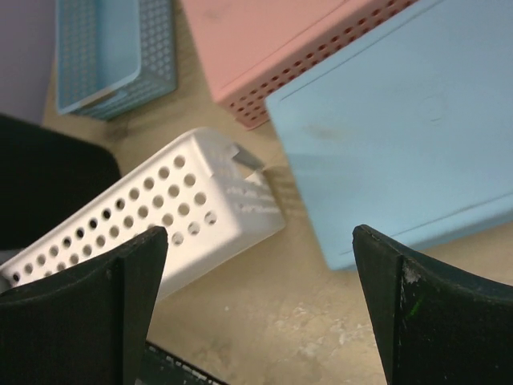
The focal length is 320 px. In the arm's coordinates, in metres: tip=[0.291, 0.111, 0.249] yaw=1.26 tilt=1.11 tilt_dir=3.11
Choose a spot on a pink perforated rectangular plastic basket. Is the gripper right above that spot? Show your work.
Pink perforated rectangular plastic basket: at (255, 44)
Going straight down, the gripper lands at: (344, 235)
Gap right in the picture ≈ -0.087 m
Gap up in the picture ≈ 0.211 m
Picture right, in the arm's axes = (cos(yaw), sin(yaw)) = (cos(1.26), sin(1.26)) = (0.306, 0.952)
Picture up, in the arm's axes = (-sin(yaw), cos(yaw)) = (-0.952, 0.306)
Move = gap right · picture right + gap up · picture up = -0.087 · (0.306, 0.952) + 0.211 · (-0.952, 0.306) = (-0.227, -0.018) m
Target = tip + move = (0.291, 0.111) + (-0.227, -0.018) = (0.064, 0.093) m
Length of the move = √((-0.227)² + (-0.018)²) = 0.228 m
Lined up (within 0.02 m)? 0.228 ≥ 0.02, so no
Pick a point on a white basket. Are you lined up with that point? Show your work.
White basket: at (189, 190)
Going straight down, the gripper lands at: (344, 235)
Gap right in the picture ≈ -0.076 m
Gap up in the picture ≈ 0.031 m
Picture right, in the arm's axes = (cos(yaw), sin(yaw)) = (cos(1.26), sin(1.26)) = (0.306, 0.952)
Picture up, in the arm's axes = (-sin(yaw), cos(yaw)) = (-0.952, 0.306)
Move = gap right · picture right + gap up · picture up = -0.076 · (0.306, 0.952) + 0.031 · (-0.952, 0.306) = (-0.053, -0.063) m
Target = tip + move = (0.291, 0.111) + (-0.053, -0.063) = (0.238, 0.048) m
Length of the move = √((-0.053)² + (-0.063)²) = 0.082 m
Lined up (within 0.02 m)? 0.082 ≥ 0.02, so no
